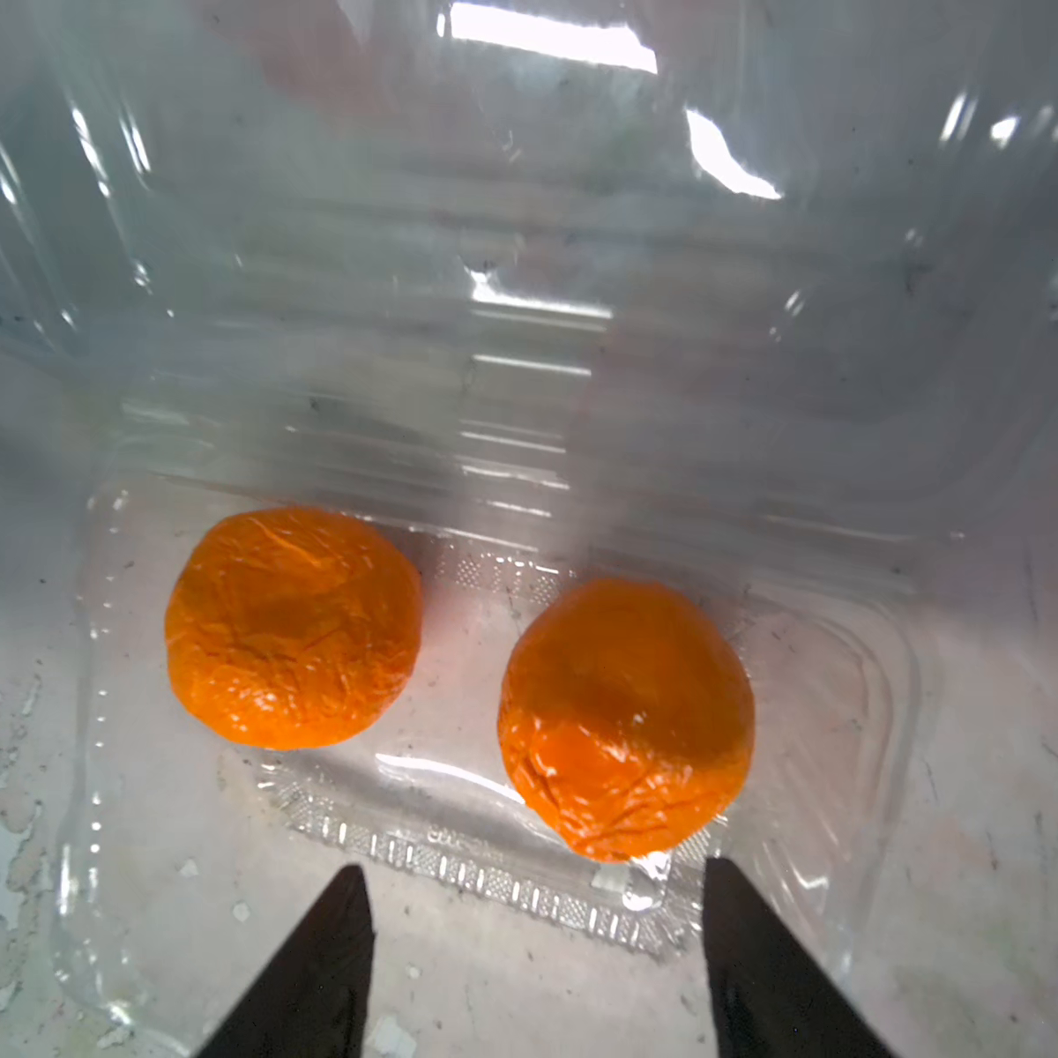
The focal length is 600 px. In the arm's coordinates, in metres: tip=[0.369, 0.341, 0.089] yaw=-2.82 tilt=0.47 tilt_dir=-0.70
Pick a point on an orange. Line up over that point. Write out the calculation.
Orange: at (293, 611)
Going straight down, the gripper lands at: (555, 803)
Error right in the picture ≈ -0.062 m
Error up in the picture ≈ 0.033 m
Picture right, in the arm's axes = (cos(yaw), sin(yaw)) = (cos(-2.82), sin(-2.82)) = (-0.949, -0.316)
Picture up, in the arm's axes = (-sin(yaw), cos(yaw)) = (0.316, -0.949)
Move = error right * picture right + error up * picture up = -0.062 * (-0.949, -0.316) + 0.033 * (0.316, -0.949) = (0.069, -0.012) m
New position = tip + move = (0.369, 0.341) + (0.069, -0.012) = (0.438, 0.329) m
Length of the move = sqrt(0.069^2 + (-0.012)^2) = 0.070 m
Lined up before the move (within 0.02 m)? 0.070 >= 0.02, so no
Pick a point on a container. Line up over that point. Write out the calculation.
Container: at (651, 288)
Going straight down, the gripper lands at: (555, 803)
Error right in the picture ≈ 0.015 m
Error up in the picture ≈ 0.108 m
Picture right, in the arm's axes = (cos(yaw), sin(yaw)) = (cos(-2.82), sin(-2.82)) = (-0.949, -0.316)
Picture up, in the arm's axes = (-sin(yaw), cos(yaw)) = (0.316, -0.949)
Move = error right * picture right + error up * picture up = 0.015 * (-0.949, -0.316) + 0.108 * (0.316, -0.949) = (0.020, -0.107) m
New position = tip + move = (0.369, 0.341) + (0.020, -0.107) = (0.389, 0.234) m
Length of the move = sqrt(0.020^2 + (-0.107)^2) = 0.109 m
Lined up before the move (within 0.02 m)? 0.109 >= 0.02, so no
